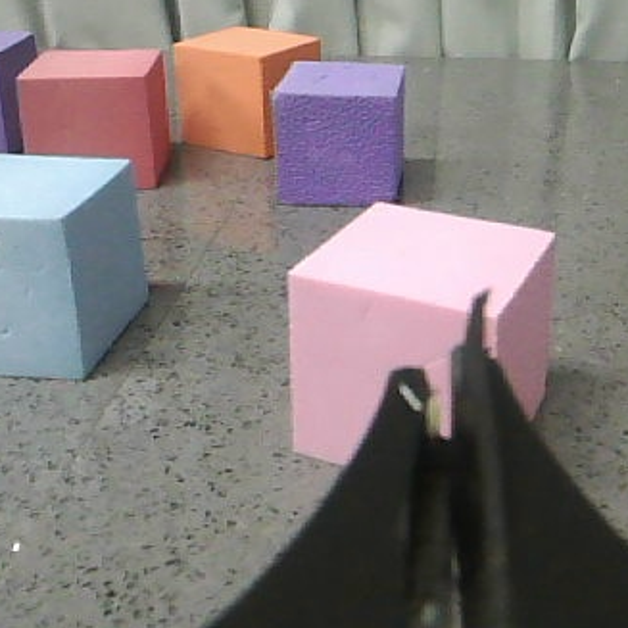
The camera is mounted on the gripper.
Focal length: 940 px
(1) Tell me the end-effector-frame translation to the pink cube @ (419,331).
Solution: Left by 0.3 inches, down by 2.2 inches and forward by 4.8 inches.
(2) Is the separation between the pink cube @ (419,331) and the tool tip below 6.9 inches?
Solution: Yes.
